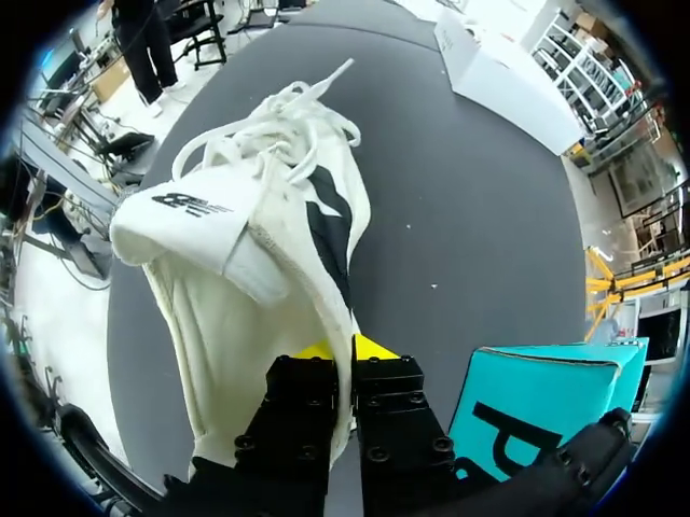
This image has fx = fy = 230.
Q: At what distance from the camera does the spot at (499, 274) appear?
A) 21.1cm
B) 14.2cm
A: A) 21.1cm
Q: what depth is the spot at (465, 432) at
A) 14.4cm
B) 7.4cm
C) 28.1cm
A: A) 14.4cm
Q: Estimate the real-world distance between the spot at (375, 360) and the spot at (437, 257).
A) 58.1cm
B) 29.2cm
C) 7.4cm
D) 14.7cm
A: D) 14.7cm
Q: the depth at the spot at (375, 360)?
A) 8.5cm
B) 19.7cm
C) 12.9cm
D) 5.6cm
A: A) 8.5cm
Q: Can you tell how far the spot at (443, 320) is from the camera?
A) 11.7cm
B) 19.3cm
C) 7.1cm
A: B) 19.3cm
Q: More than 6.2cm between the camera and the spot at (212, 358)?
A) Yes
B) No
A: A) Yes
